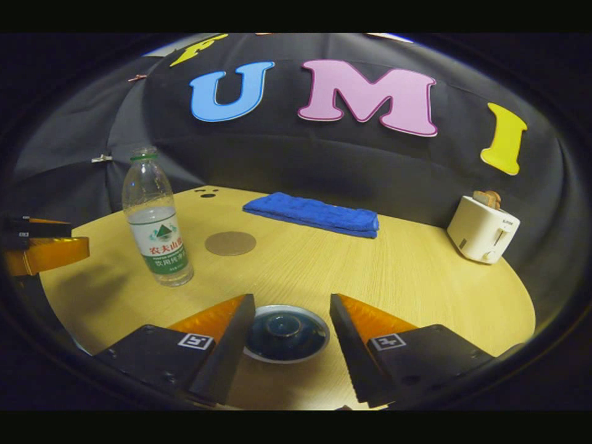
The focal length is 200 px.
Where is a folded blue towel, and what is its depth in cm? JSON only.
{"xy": [312, 214], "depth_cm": 52.0}
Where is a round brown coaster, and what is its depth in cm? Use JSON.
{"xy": [229, 243], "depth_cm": 38.0}
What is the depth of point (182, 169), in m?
0.665
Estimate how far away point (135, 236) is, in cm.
17.9
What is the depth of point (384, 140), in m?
0.458
